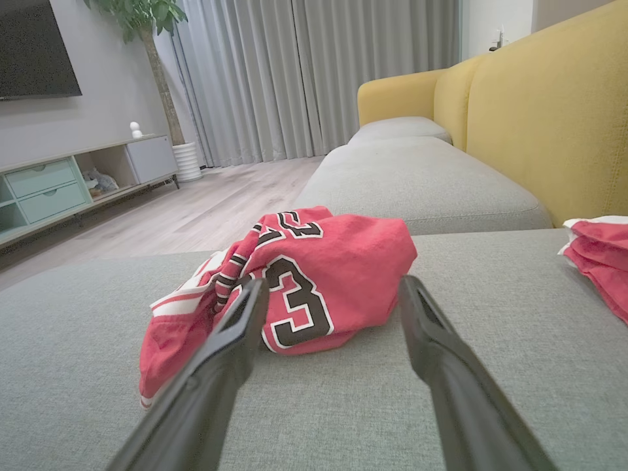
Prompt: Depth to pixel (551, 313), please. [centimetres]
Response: 24.6 centimetres.

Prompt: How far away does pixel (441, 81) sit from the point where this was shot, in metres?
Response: 2.205 metres.

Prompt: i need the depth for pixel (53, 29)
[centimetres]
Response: 231.5 centimetres.

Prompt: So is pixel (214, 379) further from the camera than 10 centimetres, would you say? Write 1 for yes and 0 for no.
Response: 0

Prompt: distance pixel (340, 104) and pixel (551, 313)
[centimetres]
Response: 362.8 centimetres.

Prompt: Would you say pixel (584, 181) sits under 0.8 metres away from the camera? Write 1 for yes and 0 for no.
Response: 1

